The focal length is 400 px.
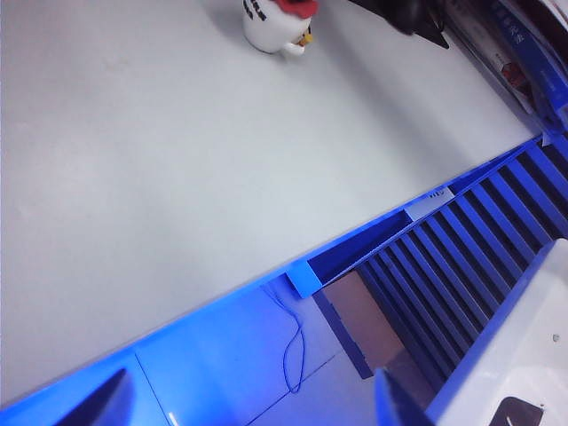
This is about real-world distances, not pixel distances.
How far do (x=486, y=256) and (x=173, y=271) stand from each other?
101.6cm

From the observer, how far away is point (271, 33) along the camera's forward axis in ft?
0.997

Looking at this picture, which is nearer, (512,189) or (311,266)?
(512,189)

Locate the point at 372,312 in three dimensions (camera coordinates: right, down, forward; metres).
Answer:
(0.249, 0.305, 1.243)

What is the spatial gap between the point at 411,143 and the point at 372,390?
930 millimetres

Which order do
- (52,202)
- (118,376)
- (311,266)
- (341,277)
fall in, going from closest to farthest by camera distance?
(118,376) < (52,202) < (311,266) < (341,277)

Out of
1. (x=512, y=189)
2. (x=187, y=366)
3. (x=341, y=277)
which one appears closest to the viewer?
(x=187, y=366)

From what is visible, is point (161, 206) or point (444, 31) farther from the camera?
point (444, 31)

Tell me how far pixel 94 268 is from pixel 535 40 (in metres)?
0.680

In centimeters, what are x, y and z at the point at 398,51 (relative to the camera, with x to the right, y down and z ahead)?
(12.8, -19.5, 48.3)

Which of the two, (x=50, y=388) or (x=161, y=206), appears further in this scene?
(x=161, y=206)

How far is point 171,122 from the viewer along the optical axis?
23.2 centimetres

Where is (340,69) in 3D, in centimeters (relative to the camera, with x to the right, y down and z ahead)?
(4.6, -13.5, 37.7)

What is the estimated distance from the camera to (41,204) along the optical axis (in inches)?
6.69

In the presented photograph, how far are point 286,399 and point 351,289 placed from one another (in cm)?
40.2

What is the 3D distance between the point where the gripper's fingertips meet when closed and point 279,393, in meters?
0.958

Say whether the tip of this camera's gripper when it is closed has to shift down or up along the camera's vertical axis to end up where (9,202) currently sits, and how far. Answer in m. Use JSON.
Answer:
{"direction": "up", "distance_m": 0.042}

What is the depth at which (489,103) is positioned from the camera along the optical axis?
55.3 centimetres

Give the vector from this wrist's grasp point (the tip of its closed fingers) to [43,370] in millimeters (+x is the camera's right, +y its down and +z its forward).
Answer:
(-77, 16, 45)

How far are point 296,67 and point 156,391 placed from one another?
751 mm

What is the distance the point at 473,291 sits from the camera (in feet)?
3.548

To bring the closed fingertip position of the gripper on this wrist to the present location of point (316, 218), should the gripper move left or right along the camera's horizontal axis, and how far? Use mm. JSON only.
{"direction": "right", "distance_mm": 25}

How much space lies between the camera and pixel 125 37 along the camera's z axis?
250 millimetres

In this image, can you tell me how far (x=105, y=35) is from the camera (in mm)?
242

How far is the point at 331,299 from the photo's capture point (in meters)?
1.192

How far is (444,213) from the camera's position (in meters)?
1.078

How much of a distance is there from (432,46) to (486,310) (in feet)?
2.533
